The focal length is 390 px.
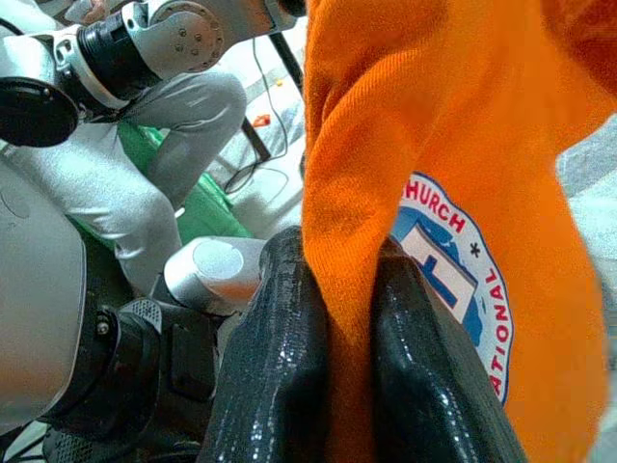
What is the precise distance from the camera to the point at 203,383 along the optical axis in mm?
298

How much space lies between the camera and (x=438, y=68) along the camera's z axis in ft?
0.247

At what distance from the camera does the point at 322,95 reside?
7.5 centimetres

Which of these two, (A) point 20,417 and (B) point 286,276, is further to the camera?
(A) point 20,417

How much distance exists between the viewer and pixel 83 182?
2.586ft

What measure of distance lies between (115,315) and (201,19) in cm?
20.7

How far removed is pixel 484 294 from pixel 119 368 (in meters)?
0.225

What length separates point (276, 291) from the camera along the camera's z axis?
64 mm

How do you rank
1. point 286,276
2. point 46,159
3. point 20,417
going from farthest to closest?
point 46,159 → point 20,417 → point 286,276

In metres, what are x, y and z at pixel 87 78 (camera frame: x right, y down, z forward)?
(-0.151, -0.102, 0.269)

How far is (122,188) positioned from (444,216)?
790 millimetres

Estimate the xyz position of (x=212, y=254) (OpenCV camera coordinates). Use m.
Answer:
(-0.097, 0.027, 0.401)

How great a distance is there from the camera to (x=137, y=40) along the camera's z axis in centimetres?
25.4

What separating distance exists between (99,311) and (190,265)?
127 mm

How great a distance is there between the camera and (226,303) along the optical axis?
39.5cm

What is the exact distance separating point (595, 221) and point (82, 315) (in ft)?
3.416

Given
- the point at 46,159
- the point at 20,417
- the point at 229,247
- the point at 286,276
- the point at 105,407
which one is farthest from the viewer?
the point at 46,159

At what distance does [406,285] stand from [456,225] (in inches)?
3.42

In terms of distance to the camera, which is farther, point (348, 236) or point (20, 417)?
point (20, 417)

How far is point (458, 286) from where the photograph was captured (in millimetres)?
140

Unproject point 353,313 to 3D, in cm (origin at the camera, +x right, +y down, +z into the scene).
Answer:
(0.7, 1.4, 6.2)

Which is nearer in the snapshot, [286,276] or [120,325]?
[286,276]

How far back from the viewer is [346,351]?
0.203 feet
